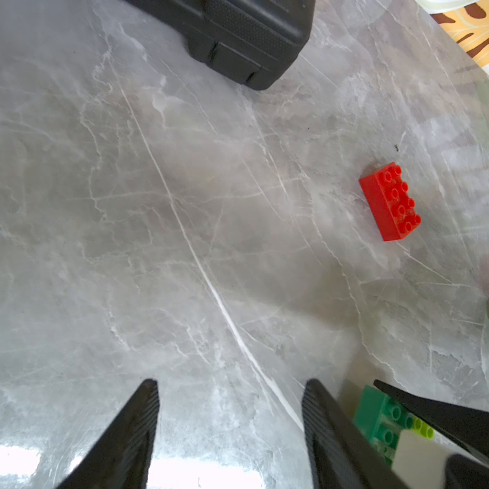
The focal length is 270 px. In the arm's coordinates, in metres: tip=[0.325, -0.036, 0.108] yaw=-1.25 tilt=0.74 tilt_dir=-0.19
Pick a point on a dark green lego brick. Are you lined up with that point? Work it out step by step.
Dark green lego brick: pixel (382, 418)
Where the gripper would land if lowered vertically: (171, 345)
Error right in the image ≈ 0.154 m
Error up in the image ≈ -0.056 m
Image right, in the arm's axes = (cos(yaw), sin(yaw)) = (cos(-1.25), sin(-1.25)) = (0.315, -0.949)
Image up, in the arm's axes = (-sin(yaw), cos(yaw)) = (0.949, 0.315)
Move = error right × image right + error up × image up = 0.154 × (0.315, -0.949) + (-0.056) × (0.949, 0.315) = (-0.005, -0.164) m
Target = tip + move = (0.325, -0.036) + (-0.005, -0.164) = (0.320, -0.200) m
Distance to move = √((-0.005)² + (-0.164)²) = 0.164 m
Lined up (within 0.02 m)? 0.164 ≥ 0.02, so no
